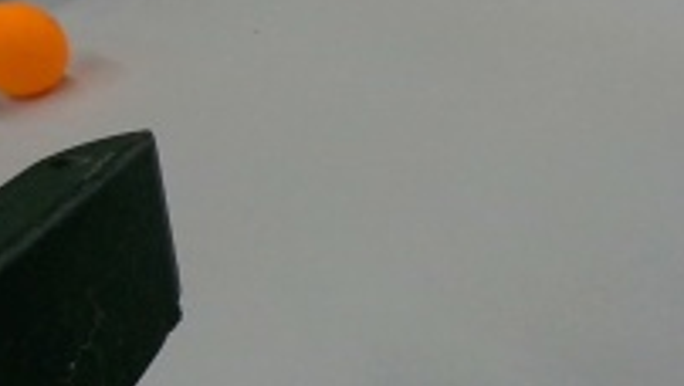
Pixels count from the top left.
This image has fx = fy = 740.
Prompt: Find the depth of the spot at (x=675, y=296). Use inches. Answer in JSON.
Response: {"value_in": 7.3}

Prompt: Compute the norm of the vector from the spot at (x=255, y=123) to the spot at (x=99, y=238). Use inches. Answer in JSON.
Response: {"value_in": 8.9}

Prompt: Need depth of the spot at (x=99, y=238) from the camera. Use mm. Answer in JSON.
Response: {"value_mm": 80}

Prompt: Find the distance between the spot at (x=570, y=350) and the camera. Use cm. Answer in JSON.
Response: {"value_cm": 18.0}

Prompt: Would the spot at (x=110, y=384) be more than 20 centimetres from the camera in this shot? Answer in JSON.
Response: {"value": false}

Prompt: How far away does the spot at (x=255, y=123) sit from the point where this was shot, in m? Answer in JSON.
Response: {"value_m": 0.304}

